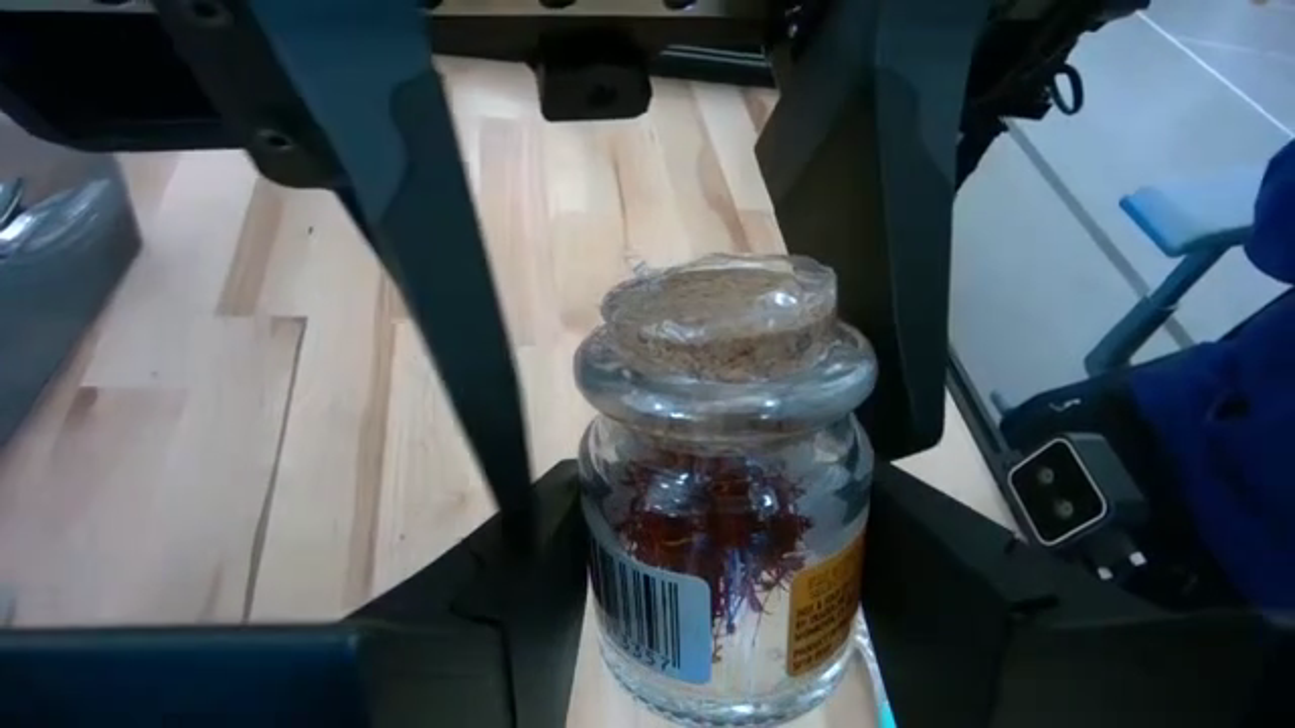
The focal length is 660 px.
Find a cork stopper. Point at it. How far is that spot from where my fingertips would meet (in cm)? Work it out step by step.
Where the fingertips would meet: at (714, 484), depth ≈ 11.0 cm
Cork stopper: at (725, 320), depth ≈ 7.5 cm
Forward = object depth - fingertip depth = 7.5 - 11.0 = -3.5 cm
Right of the fingertips ≈ -0.2 cm
Down from the fingertips ≈ -2.5 cm
Total distance = sqrt(forward^2 + right^2 + down^2) = sqrt((-3.5)^2 + (-0.2)^2 + (-2.5)^2) = 4.3 cm
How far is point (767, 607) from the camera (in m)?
0.077
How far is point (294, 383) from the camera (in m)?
0.313
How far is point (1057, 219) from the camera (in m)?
2.265
